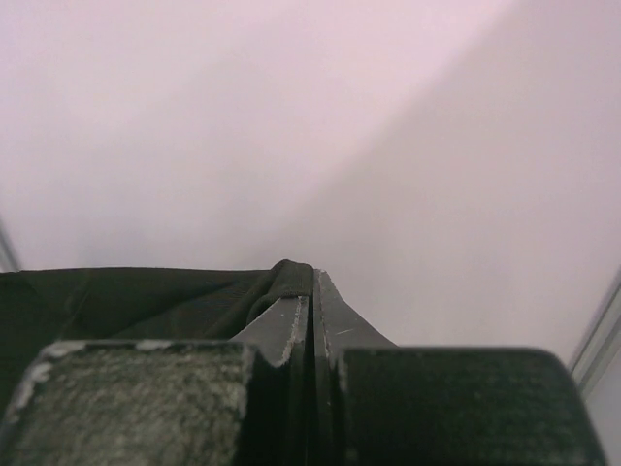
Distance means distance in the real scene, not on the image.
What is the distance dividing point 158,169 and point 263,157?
0.199m

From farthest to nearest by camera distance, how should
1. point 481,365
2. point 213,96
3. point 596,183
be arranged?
point 213,96, point 596,183, point 481,365

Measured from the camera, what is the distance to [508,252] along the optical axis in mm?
503

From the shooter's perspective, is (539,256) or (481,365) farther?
(539,256)

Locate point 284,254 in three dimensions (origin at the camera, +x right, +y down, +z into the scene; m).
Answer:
(-0.047, 0.038, 0.632)

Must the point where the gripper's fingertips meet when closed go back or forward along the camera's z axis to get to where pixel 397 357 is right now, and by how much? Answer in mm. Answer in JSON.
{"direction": "back", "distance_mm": 116}

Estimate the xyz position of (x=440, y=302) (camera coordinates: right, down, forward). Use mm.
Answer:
(196, 109, 580)

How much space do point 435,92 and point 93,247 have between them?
727mm

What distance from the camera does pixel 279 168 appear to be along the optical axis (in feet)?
1.811

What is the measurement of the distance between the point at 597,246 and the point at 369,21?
38.9cm

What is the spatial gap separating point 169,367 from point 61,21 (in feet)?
2.289

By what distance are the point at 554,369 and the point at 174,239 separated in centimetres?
72.1

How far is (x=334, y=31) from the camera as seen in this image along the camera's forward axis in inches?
17.24

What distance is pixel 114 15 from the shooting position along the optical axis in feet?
1.688

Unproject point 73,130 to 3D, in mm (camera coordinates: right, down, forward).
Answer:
(-412, -173, 643)

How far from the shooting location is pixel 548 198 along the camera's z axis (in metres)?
0.452

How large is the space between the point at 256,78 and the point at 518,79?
31.2cm

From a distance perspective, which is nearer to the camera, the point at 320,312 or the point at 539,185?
the point at 320,312

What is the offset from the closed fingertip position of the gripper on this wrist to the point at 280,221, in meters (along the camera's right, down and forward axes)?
(-0.050, -0.033, 0.451)

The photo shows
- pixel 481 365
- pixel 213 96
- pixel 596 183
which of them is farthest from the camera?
pixel 213 96

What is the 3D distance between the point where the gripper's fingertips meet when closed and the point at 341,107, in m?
0.374

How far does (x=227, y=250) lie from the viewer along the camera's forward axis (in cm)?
66.9

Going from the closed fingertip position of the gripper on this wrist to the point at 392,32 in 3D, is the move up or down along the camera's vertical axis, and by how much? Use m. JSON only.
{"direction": "up", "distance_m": 0.239}

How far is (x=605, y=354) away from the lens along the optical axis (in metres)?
0.518

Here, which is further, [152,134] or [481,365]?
[152,134]

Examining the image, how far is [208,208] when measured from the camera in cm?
63.4

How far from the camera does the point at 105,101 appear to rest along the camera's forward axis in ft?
1.939
